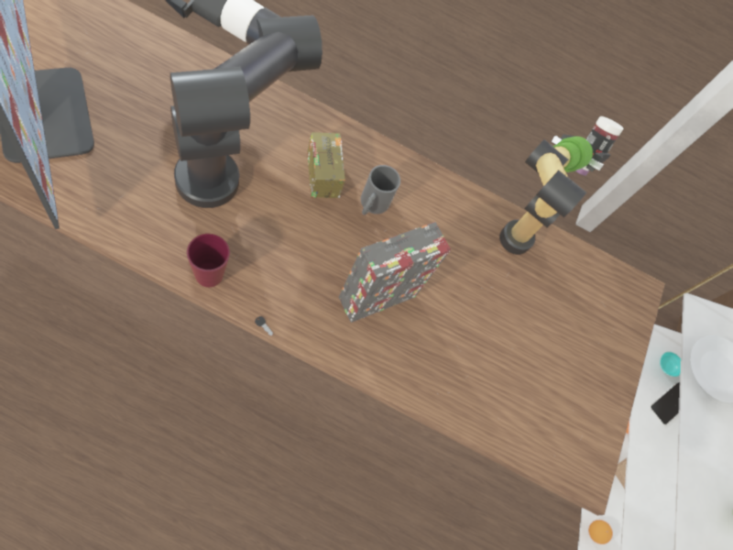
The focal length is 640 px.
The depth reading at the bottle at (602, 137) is 143 centimeters.
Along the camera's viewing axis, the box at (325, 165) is 132 centimeters out.
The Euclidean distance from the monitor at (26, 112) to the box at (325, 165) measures 55 centimeters.
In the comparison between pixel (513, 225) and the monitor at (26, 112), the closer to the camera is the monitor at (26, 112).
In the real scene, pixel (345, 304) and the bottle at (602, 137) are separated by 70 centimeters, point to point.
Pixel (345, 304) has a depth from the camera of 127 centimeters.
